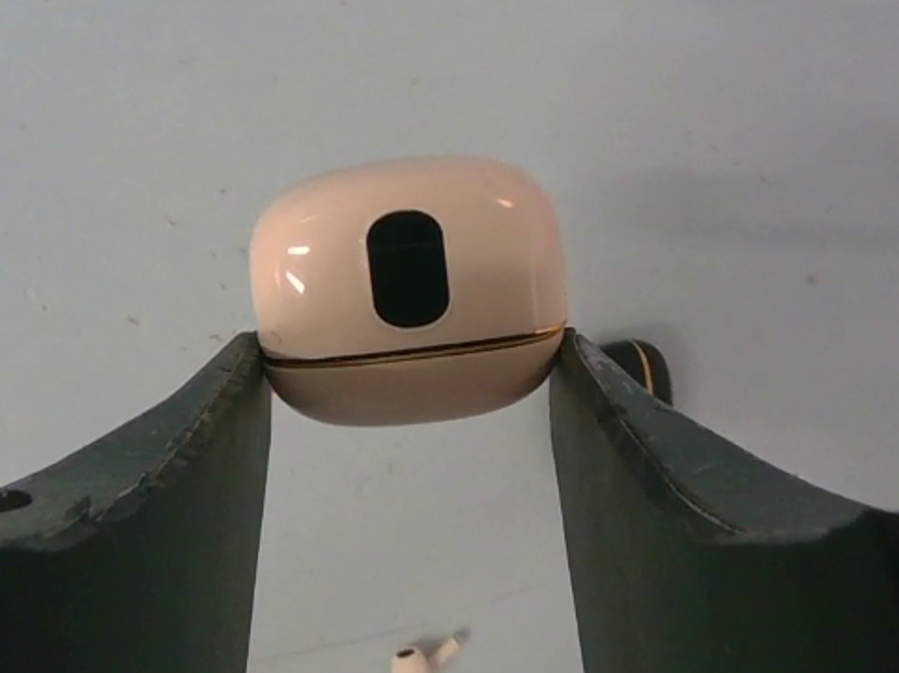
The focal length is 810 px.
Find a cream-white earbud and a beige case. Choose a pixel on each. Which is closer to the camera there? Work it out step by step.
Cream-white earbud: pixel (419, 662), depth ≈ 32.6 cm
Beige case: pixel (348, 234), depth ≈ 12.3 cm
Compare the depths: 12.3 < 32.6
Answer: beige case
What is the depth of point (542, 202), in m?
0.131
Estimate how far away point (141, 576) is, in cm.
7.4
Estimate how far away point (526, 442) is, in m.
0.329
